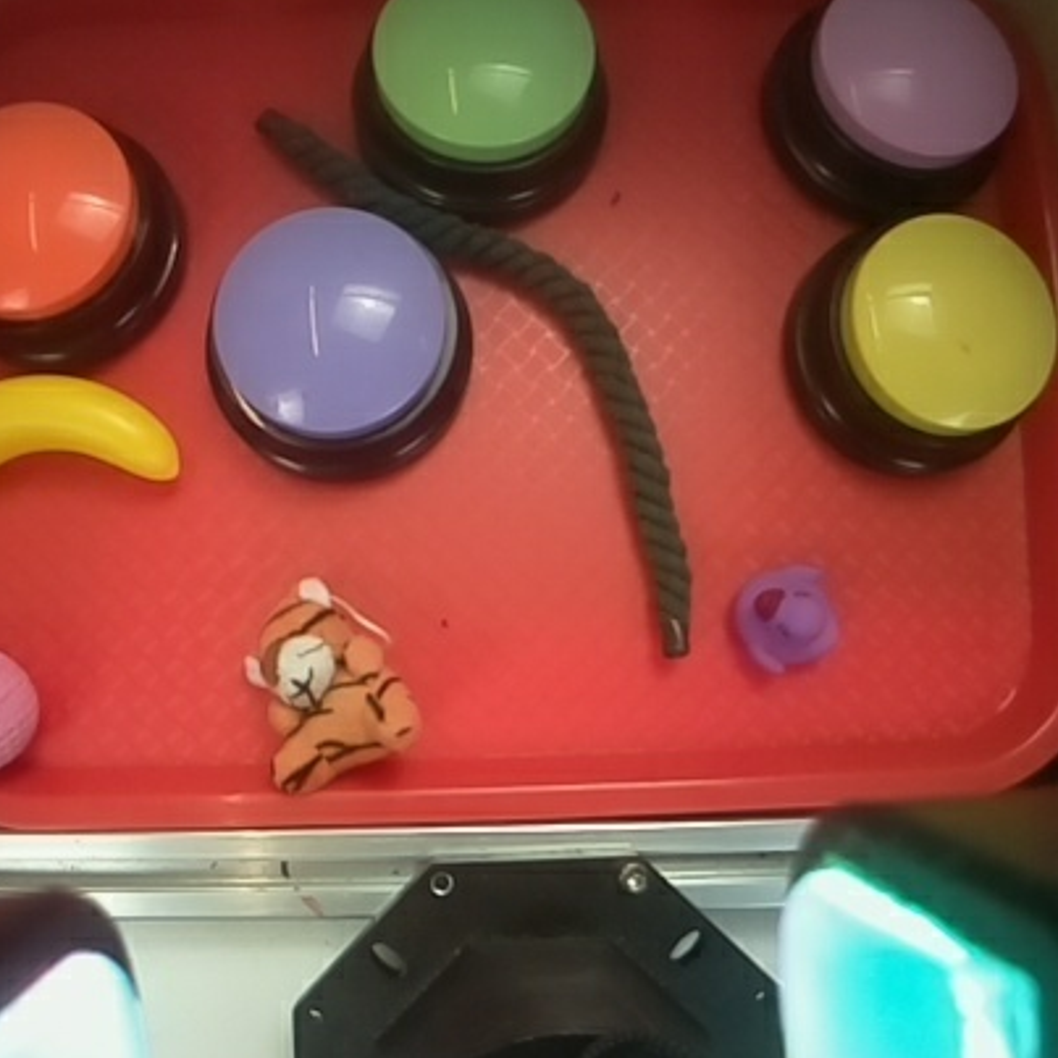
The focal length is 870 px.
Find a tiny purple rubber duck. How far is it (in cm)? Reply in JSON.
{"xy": [788, 620], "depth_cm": 28.2}
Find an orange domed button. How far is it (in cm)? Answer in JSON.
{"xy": [40, 216], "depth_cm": 26.7}
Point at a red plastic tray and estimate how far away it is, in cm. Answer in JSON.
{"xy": [933, 741], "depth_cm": 29.9}
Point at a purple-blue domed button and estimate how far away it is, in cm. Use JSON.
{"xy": [339, 329], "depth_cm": 26.5}
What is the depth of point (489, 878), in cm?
28.4
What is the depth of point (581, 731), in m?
0.30
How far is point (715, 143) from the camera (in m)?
0.31
